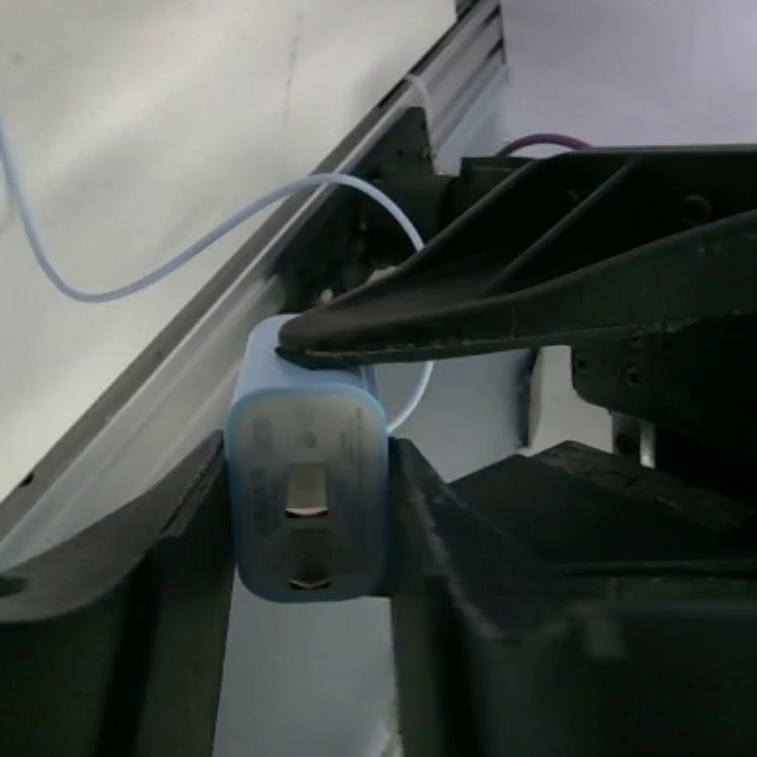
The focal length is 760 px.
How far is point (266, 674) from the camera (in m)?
0.51
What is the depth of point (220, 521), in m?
0.12
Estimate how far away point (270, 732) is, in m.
0.53
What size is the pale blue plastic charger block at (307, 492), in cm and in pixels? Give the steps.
Real size ~ 4.2 cm
Edge pixels: (307, 369), (307, 600)
Apparent size = 600 - 369 = 231 px
